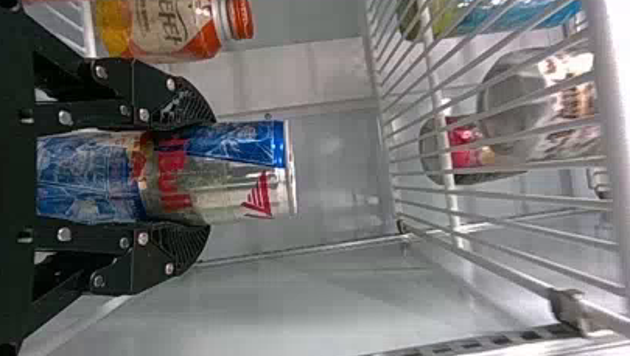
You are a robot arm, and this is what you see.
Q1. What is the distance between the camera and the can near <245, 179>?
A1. The depth is 6.3 inches.

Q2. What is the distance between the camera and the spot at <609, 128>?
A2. The depth is 4.6 inches.

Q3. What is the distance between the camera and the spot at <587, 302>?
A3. The depth is 5.9 inches.

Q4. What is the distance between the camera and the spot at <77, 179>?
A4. The depth is 6.4 inches.

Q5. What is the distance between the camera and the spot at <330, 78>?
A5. The depth is 17.9 inches.

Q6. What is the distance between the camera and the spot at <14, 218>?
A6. The depth is 3.3 inches.

